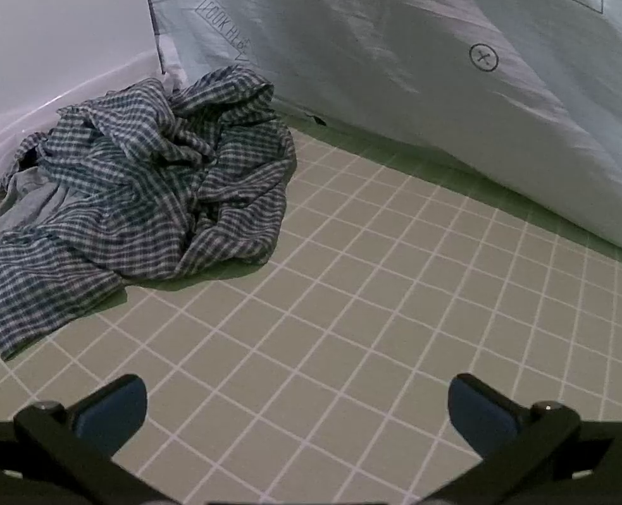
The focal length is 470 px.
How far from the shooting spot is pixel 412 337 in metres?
0.382

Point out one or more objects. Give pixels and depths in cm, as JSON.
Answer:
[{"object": "shirt", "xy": [140, 184], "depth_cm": 42.2}]

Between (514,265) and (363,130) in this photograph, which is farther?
(363,130)

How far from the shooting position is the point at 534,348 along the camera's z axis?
14.51 inches

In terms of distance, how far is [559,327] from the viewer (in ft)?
1.265

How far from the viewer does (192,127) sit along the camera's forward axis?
0.504 meters

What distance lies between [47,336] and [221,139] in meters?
0.292

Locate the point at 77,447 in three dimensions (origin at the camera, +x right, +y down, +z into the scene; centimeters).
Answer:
(-3.9, 3.3, 6.8)

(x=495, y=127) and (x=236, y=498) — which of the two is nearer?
(x=236, y=498)

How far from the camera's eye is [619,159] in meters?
0.385

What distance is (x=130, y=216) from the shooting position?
436mm

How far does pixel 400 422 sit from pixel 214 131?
374mm

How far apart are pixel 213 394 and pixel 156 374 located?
0.051 metres

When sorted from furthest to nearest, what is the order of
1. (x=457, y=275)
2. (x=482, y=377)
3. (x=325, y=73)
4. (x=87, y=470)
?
(x=325, y=73) > (x=457, y=275) > (x=482, y=377) > (x=87, y=470)

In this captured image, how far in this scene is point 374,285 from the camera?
43.0 cm

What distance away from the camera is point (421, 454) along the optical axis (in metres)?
0.299

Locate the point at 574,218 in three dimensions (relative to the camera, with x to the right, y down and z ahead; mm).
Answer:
(297, -40, 471)

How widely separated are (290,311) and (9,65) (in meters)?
0.568
